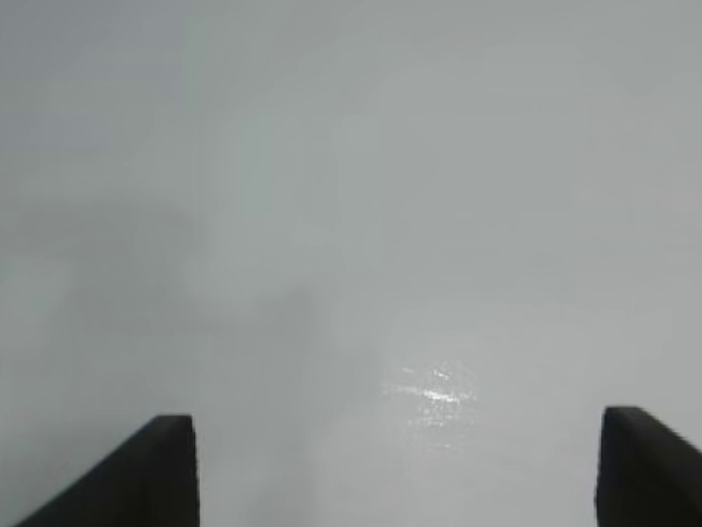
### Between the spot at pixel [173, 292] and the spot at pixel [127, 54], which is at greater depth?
The spot at pixel [127, 54]

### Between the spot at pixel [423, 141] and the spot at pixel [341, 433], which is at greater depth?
The spot at pixel [423, 141]

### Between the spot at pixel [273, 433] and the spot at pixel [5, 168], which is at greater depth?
The spot at pixel [5, 168]

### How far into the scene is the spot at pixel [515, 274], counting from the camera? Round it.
~0.41 metres

